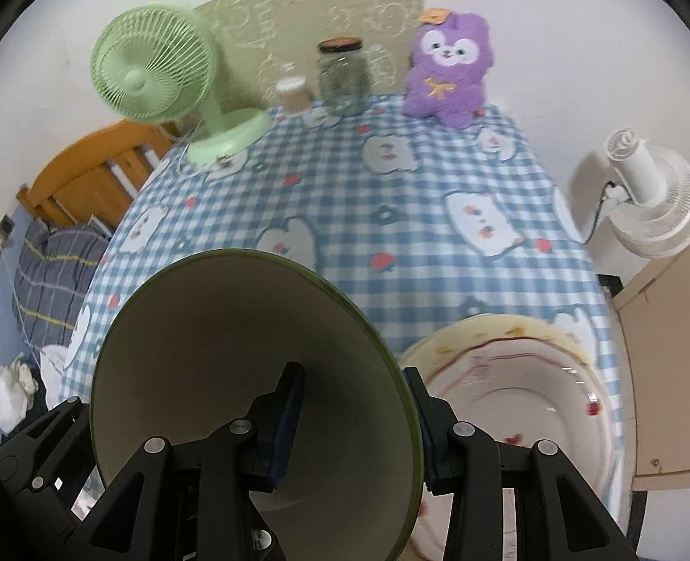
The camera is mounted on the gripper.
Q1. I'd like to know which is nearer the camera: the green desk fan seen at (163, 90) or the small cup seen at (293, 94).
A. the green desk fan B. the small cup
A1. A.

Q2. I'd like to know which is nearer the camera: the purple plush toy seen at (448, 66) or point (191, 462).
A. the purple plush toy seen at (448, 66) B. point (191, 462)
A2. B.

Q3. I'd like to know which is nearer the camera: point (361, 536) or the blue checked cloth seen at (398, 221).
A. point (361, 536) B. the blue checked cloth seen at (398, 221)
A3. A.

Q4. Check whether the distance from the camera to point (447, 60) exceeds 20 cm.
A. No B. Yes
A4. B.

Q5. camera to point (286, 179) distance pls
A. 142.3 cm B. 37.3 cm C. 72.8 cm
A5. B.

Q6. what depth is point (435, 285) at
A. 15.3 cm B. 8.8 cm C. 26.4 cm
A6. C.

